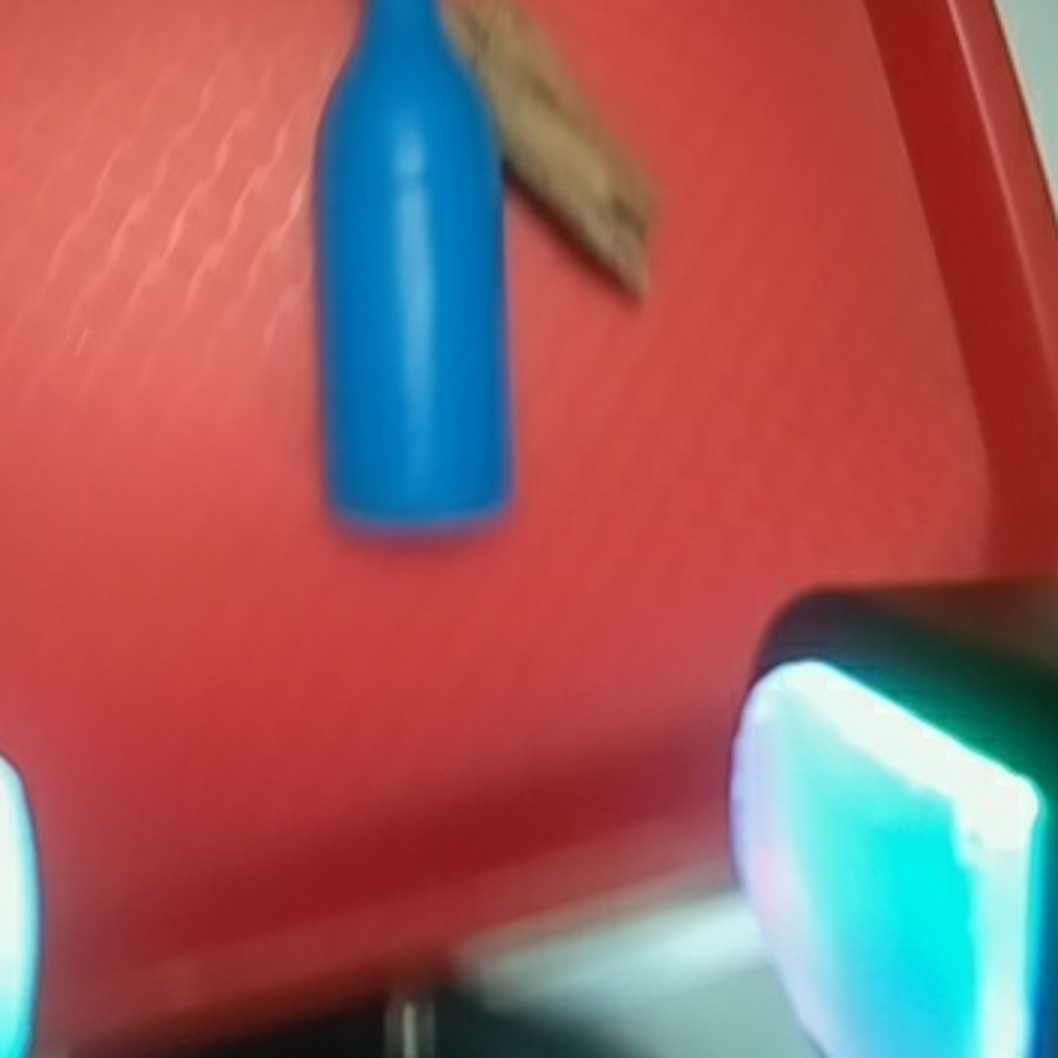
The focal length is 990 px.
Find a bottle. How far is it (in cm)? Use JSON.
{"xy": [415, 331], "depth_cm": 16.0}
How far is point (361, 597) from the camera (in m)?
0.188
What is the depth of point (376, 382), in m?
0.161
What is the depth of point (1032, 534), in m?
0.196
